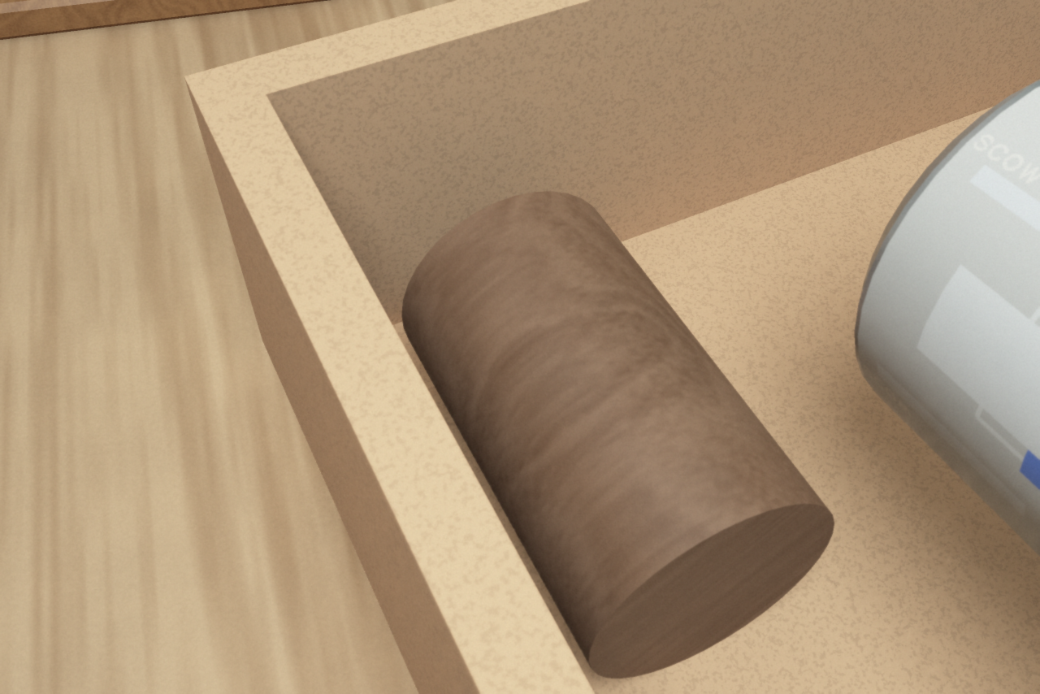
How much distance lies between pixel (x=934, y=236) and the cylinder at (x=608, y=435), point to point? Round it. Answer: ~6 centimeters
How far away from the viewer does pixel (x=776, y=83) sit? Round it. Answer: 25 centimeters, roughly.
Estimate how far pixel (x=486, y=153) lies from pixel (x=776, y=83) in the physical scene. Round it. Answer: ~8 centimeters
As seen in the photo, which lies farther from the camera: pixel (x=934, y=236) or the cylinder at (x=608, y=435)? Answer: The cylinder at (x=608, y=435), I'd say.
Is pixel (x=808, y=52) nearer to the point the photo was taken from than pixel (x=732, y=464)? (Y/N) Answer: N
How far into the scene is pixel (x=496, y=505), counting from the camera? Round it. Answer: Roughly 22 centimeters.
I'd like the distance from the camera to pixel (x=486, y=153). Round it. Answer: The depth is 23 centimeters.
